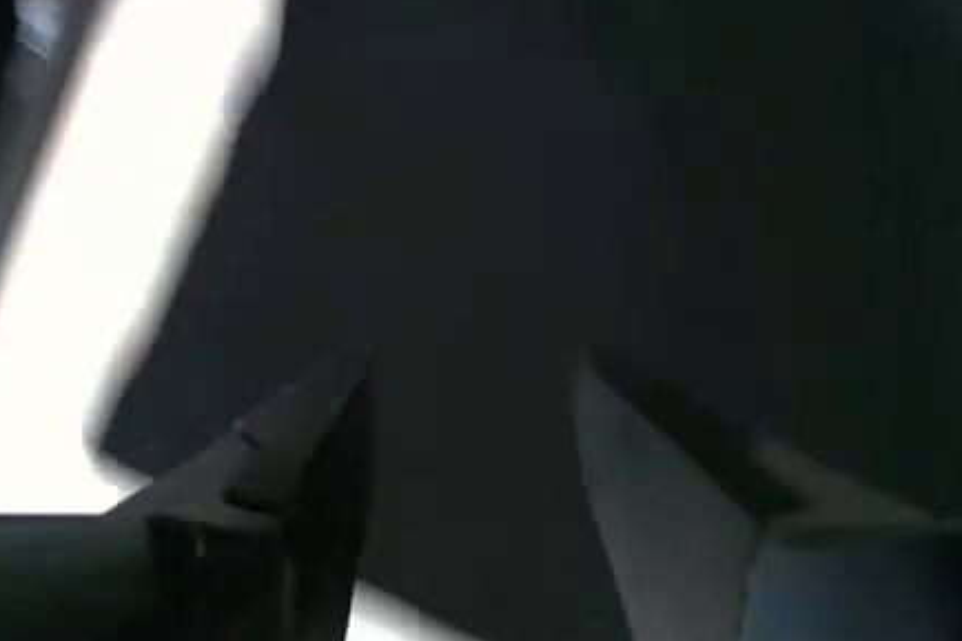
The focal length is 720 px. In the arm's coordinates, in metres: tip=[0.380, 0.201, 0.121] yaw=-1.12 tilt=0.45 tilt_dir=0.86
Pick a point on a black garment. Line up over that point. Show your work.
Black garment: at (679, 112)
Spot straight below the gripper: (507, 329)
Offset right in the image: about 0.051 m
Offset up in the image: about 0.064 m
Image right, in the arm's axes = (cos(yaw), sin(yaw)) = (cos(-1.12), sin(-1.12)) = (0.436, -0.900)
Image up, in the arm's axes = (-sin(yaw), cos(yaw)) = (0.900, 0.436)
Move = offset right * image right + offset up * image up = 0.051 * (0.436, -0.900) + 0.064 * (0.900, 0.436) = (0.080, -0.018) m
New position = tip + move = (0.380, 0.201) + (0.080, -0.018) = (0.460, 0.183) m
Distance to move = sqrt(0.080^2 + (-0.018)^2) = 0.082 m
Lined up before moving (within 0.02 m)? 0.082 >= 0.02, so no
